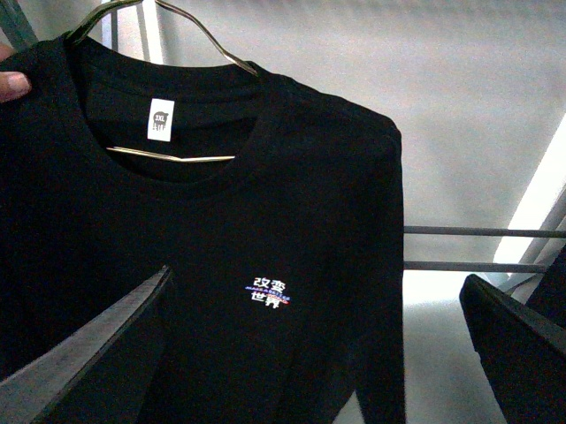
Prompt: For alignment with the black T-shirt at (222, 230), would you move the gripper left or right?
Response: left

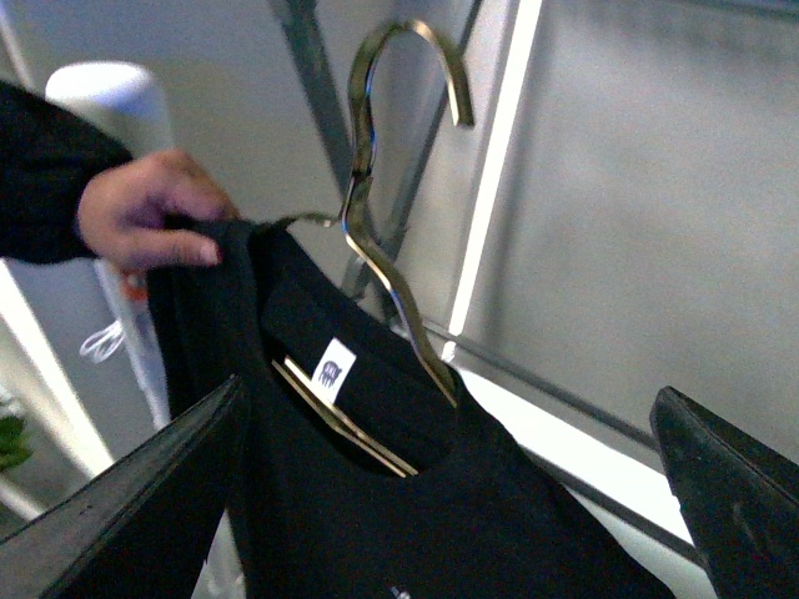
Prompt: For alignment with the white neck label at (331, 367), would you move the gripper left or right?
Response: left

